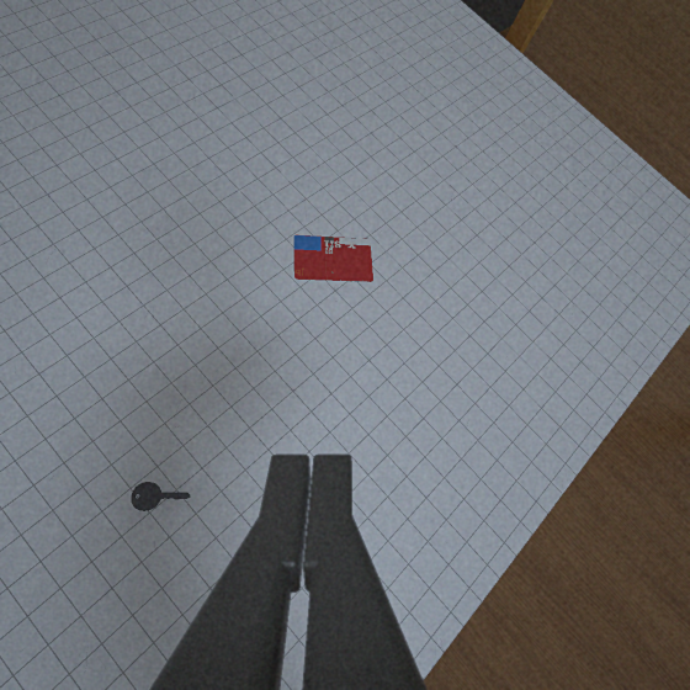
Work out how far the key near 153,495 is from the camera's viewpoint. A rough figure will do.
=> Around 0.37 metres.
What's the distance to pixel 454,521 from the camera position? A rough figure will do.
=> Around 0.41 metres.
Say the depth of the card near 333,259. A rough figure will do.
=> Around 0.48 metres.
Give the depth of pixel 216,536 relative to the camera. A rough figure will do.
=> Around 0.37 metres.
